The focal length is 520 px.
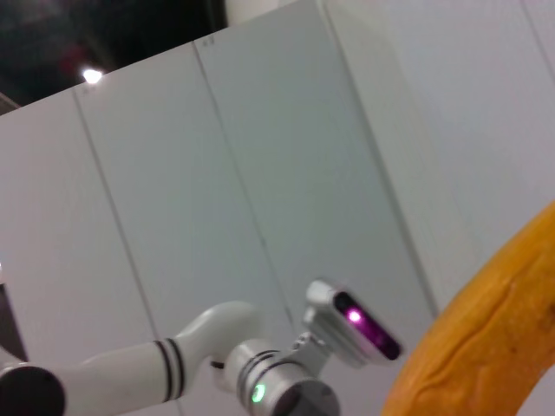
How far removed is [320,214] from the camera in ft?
3.901

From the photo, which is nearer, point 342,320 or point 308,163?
point 342,320

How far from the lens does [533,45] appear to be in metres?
0.542

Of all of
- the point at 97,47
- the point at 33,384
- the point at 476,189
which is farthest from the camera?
the point at 97,47

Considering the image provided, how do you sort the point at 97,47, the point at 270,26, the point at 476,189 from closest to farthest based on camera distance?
the point at 476,189, the point at 270,26, the point at 97,47

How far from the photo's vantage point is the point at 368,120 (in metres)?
1.093

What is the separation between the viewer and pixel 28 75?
9.032 ft

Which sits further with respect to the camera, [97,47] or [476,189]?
[97,47]

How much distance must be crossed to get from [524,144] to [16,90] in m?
2.778

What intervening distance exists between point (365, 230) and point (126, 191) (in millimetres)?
566

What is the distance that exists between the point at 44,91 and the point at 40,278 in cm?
178.4

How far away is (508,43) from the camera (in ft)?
1.896

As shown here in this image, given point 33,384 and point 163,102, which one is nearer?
point 33,384

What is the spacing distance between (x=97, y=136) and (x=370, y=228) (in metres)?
0.670

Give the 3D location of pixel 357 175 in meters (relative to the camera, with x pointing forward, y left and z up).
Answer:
(1.171, -0.166, 0.077)

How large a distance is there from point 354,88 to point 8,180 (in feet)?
2.777

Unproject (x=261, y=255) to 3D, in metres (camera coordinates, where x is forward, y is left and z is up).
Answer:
(1.203, 0.050, -0.104)

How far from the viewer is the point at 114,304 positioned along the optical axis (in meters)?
1.283

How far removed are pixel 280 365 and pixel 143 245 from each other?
33.81 inches

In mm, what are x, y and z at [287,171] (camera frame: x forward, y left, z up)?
(1186, -10, 88)

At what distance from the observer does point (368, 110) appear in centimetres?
107.2

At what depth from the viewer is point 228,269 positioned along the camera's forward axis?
1216 millimetres

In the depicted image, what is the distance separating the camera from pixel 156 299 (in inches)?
49.39
